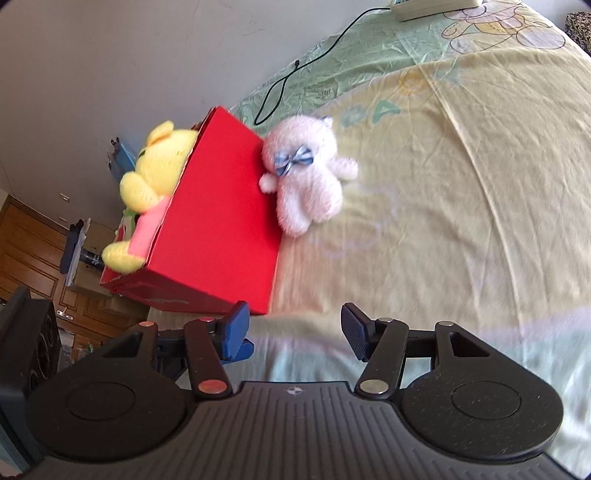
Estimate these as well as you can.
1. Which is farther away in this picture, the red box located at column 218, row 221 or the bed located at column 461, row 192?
red box
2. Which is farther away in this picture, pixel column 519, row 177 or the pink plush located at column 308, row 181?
pink plush located at column 308, row 181
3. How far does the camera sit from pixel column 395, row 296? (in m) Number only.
0.184
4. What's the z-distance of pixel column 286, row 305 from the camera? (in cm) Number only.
25.4
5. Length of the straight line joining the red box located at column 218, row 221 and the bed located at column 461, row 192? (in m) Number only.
0.207
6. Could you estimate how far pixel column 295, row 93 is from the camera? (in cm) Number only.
46.4
